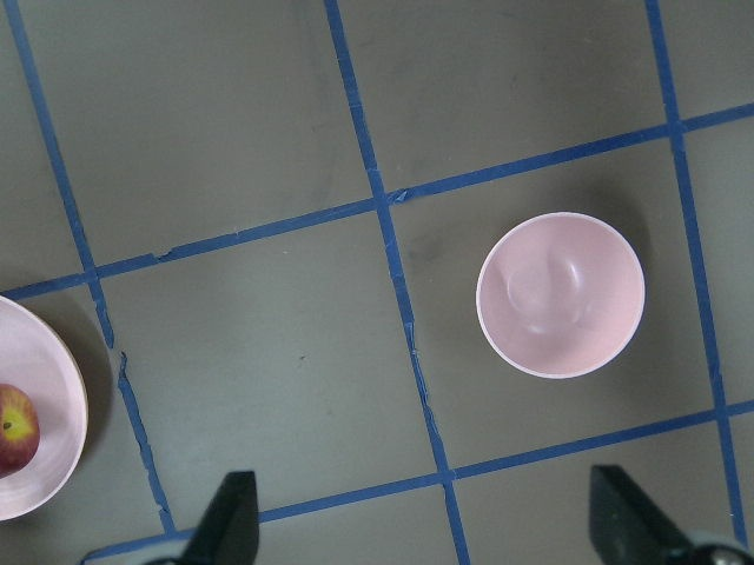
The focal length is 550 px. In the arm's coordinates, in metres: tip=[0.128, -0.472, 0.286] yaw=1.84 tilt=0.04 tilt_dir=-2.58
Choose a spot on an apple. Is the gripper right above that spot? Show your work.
Apple: pixel (19, 423)
Spot straight below the gripper: (401, 330)
Gap right in the picture ≈ -0.298 m
Gap up in the picture ≈ -0.061 m
Picture right, in the arm's axes = (cos(yaw), sin(yaw)) = (cos(1.84), sin(1.84)) = (-0.266, 0.964)
Picture up, in the arm's axes = (-sin(yaw), cos(yaw)) = (-0.964, -0.266)
Move = gap right × picture right + gap up × picture up = -0.298 × (-0.266, 0.964) + (-0.061) × (-0.964, -0.266) = (0.138, -0.271) m
Goal = tip + move = (0.128, -0.472) + (0.138, -0.271) = (0.266, -0.743) m
Distance to move = √(0.138² + (-0.271)²) = 0.304 m
Lined up (within 0.02 m)? 0.304 ≥ 0.02, so no
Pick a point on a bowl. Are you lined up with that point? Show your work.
Bowl: pixel (561, 279)
Spot straight below the gripper: (401, 330)
Gap right in the picture ≈ 0.127 m
Gap up in the picture ≈ 0.040 m
Picture right, in the arm's axes = (cos(yaw), sin(yaw)) = (cos(1.84), sin(1.84)) = (-0.266, 0.964)
Picture up, in the arm's axes = (-sin(yaw), cos(yaw)) = (-0.964, -0.266)
Move = gap right × picture right + gap up × picture up = 0.127 × (-0.266, 0.964) + 0.040 × (-0.964, -0.266) = (-0.072, 0.112) m
Goal = tip + move = (0.128, -0.472) + (-0.072, 0.112) = (0.056, -0.360) m
Distance to move = √((-0.072)² + 0.112²) = 0.133 m
Lined up (within 0.02 m)? 0.133 ≥ 0.02, so no
